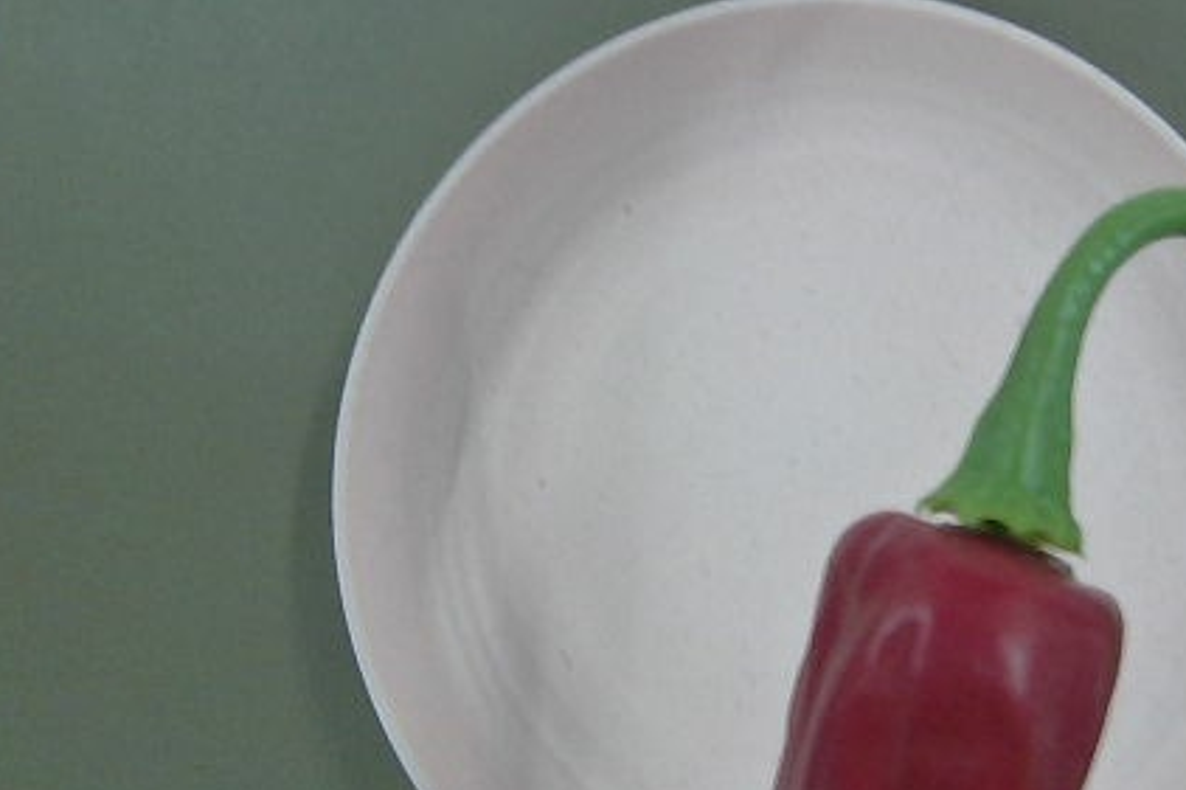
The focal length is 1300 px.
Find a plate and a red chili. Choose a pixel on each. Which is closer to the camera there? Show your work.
Plate: pixel (701, 313), depth ≈ 29.1 cm
Red chili: pixel (956, 681), depth ≈ 11.8 cm
Depths: 11.8 < 29.1
Closer: red chili
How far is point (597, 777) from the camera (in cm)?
27.6
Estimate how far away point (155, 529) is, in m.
0.304
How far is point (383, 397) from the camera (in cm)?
27.7
